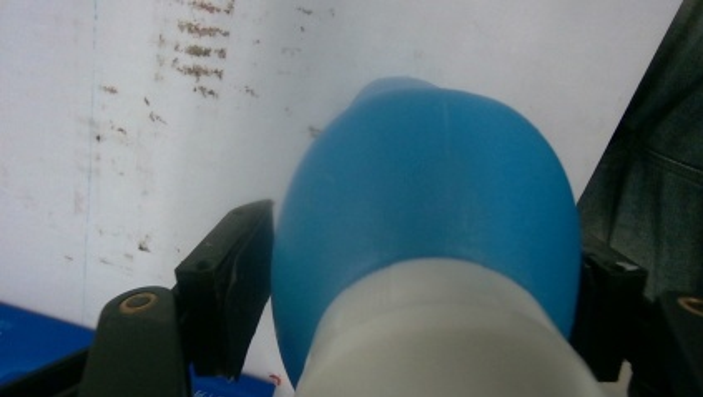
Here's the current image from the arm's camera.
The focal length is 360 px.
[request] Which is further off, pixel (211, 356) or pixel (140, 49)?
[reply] Looks like pixel (140, 49).
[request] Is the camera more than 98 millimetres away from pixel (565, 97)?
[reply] yep
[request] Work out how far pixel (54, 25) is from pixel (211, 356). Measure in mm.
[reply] They're about 234 millimetres apart.
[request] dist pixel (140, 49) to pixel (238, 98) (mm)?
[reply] Approximately 62 millimetres.
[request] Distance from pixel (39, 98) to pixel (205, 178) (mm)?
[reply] That's roughly 111 millimetres.
